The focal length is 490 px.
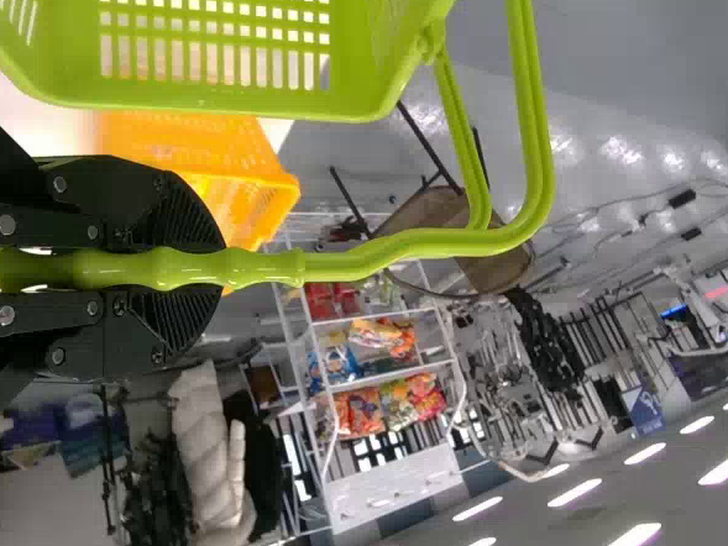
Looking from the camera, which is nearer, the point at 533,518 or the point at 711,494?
the point at 711,494

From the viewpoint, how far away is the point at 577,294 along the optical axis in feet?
21.559

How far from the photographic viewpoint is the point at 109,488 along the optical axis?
3.403 meters

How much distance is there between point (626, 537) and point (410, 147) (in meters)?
4.680

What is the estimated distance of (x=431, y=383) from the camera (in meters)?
2.403

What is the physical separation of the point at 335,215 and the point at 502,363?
220.9 cm

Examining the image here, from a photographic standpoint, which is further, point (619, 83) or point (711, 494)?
point (711, 494)

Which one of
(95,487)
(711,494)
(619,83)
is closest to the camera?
(619,83)

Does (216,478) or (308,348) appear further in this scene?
(216,478)

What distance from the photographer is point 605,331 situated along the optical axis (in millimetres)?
7432

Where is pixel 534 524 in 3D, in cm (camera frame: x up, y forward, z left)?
(-338.7, 648.7, -229.6)

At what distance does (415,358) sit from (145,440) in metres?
1.989

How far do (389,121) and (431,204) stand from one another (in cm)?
41.2

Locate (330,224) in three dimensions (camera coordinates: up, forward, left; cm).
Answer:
(25.1, 249.3, 17.0)

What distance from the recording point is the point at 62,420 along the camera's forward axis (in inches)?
155.81

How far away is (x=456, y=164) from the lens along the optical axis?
251.4cm

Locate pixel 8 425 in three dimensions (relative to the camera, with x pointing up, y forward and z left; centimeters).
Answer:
(-117.7, 373.8, 273.9)

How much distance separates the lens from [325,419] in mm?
2069

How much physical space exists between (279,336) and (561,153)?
2.624 metres

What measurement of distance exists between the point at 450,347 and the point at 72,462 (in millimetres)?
3522

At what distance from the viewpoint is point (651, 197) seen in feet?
12.787

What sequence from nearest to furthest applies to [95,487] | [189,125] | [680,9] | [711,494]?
[189,125], [680,9], [95,487], [711,494]

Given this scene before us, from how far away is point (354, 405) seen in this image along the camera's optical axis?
2169 millimetres
